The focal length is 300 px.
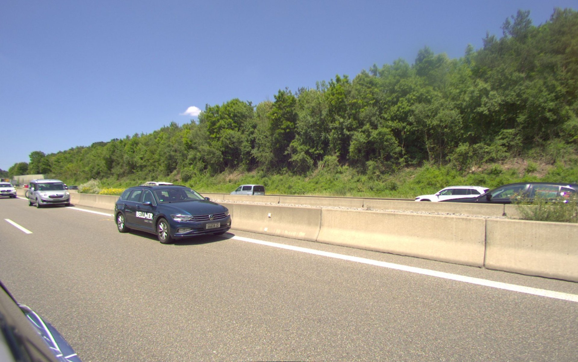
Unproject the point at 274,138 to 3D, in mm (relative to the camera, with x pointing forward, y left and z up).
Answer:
(49847, 1678, 6635)

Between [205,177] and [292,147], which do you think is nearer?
[292,147]

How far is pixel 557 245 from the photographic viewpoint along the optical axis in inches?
179

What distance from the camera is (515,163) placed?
29097 millimetres

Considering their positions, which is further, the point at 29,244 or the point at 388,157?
the point at 388,157

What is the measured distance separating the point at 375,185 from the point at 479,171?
10.2 meters

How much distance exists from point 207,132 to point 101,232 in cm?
5593

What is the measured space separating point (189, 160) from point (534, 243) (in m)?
65.6

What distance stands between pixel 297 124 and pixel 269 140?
22.2ft

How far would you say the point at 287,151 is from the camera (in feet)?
165

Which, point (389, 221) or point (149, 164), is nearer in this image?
point (389, 221)

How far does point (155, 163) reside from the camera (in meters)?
78.6

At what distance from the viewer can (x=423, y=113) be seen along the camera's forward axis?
111ft

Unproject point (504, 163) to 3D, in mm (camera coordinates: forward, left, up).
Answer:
(29733, -21777, 1629)

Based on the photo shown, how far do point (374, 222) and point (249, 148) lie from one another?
47.6 meters

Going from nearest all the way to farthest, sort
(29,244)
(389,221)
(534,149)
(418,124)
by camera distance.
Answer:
(389,221)
(29,244)
(534,149)
(418,124)

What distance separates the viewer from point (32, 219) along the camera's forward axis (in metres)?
13.5

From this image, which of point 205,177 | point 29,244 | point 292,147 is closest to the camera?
point 29,244

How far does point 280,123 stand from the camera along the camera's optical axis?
164 feet

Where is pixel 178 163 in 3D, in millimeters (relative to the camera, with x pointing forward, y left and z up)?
(74189, 26250, 3877)

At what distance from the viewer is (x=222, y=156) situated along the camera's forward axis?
62.2 metres

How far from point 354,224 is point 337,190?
31113 millimetres

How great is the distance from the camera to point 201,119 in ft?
216
